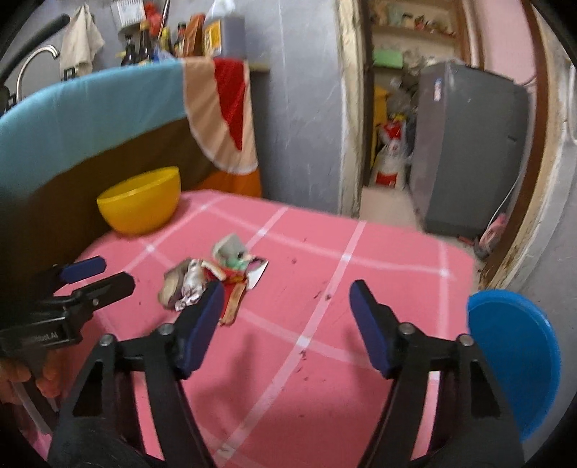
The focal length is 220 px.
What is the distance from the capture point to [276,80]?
524 mm

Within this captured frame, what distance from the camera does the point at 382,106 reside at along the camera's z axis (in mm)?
1167

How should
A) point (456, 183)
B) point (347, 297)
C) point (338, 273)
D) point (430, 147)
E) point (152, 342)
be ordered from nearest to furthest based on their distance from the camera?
1. point (152, 342)
2. point (347, 297)
3. point (338, 273)
4. point (456, 183)
5. point (430, 147)

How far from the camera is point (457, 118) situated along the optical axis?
1.975ft

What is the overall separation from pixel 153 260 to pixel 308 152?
0.527 metres

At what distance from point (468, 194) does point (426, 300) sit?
96.9 cm

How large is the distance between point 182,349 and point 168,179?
0.247 m

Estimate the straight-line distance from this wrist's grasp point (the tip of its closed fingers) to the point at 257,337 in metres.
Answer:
0.058

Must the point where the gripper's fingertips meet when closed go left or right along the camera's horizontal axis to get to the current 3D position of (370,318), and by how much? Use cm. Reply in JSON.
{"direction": "right", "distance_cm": 3.4}

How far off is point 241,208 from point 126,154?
0.212m

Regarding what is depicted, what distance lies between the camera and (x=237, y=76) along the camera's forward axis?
15.60 inches

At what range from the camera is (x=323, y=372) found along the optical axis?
127 millimetres

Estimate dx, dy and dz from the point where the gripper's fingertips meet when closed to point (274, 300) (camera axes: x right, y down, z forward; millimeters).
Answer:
(-10, 25, 57)

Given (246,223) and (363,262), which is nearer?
(363,262)

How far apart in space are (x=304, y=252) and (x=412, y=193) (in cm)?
124.1

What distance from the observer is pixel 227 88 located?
1.263 feet

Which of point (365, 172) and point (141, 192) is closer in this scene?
point (141, 192)

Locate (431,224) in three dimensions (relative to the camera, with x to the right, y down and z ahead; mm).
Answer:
(729, -26, 926)

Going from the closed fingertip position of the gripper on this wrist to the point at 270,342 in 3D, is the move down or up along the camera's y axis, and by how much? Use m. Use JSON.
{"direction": "down", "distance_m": 0.048}

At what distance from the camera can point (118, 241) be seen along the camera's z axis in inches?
9.69

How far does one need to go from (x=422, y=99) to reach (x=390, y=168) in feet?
1.775

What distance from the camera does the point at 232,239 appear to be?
0.216 meters

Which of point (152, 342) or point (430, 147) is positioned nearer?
point (152, 342)

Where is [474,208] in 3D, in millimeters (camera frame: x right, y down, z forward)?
(908, -101, 764)

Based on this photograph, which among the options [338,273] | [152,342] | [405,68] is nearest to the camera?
[152,342]

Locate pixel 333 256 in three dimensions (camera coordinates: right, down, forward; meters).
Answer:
(0.051, 0.028, 0.224)

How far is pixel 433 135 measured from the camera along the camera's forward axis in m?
0.790
